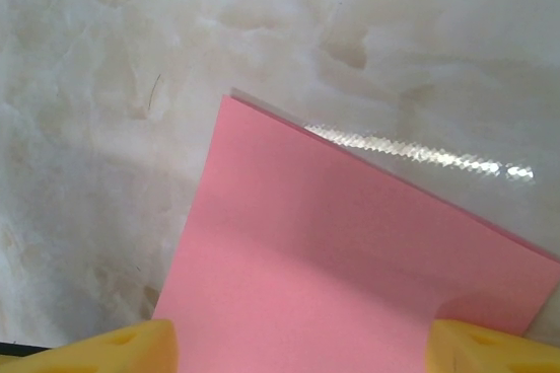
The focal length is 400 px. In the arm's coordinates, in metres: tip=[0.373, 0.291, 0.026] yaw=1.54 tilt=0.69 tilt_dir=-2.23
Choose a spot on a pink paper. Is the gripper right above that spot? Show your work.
Pink paper: at (318, 265)
Going straight down, the gripper lands at: (337, 316)
Gap right in the picture ~ -0.006 m
Gap up in the picture ~ 0.013 m
Picture right, in the arm's axes = (cos(yaw), sin(yaw)) = (cos(1.54), sin(1.54)) = (0.031, 1.000)
Picture up, in the arm's axes = (-sin(yaw), cos(yaw)) = (-1.000, 0.031)
Move = gap right * picture right + gap up * picture up = -0.006 * (0.031, 1.000) + 0.013 * (-1.000, 0.031) = (-0.013, -0.006) m
Target = tip + move = (0.373, 0.291) + (-0.013, -0.006) = (0.360, 0.285) m
Length of the move = sqrt((-0.013)**2 + (-0.006)**2) = 0.014 m
Lined up (within 0.02 m)? 0.014 < 0.02, so yes
